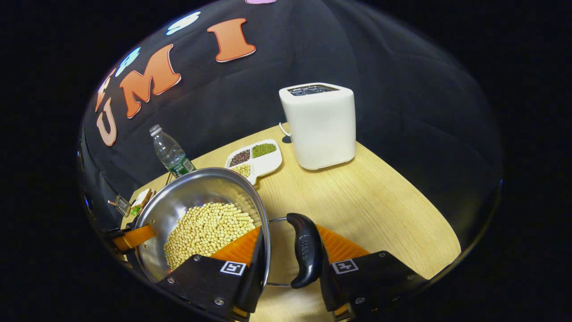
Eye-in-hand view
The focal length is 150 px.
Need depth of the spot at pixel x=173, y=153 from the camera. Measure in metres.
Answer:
Approximately 0.240 metres.
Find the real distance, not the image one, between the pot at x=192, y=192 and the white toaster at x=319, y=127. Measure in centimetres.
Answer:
Approximately 25.4 centimetres.
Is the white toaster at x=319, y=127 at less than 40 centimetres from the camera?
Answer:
Yes.
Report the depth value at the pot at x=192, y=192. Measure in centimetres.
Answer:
Approximately 21.5 centimetres.
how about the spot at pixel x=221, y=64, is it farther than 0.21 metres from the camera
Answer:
Yes.
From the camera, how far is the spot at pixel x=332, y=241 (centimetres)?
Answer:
Approximately 9.5 centimetres.
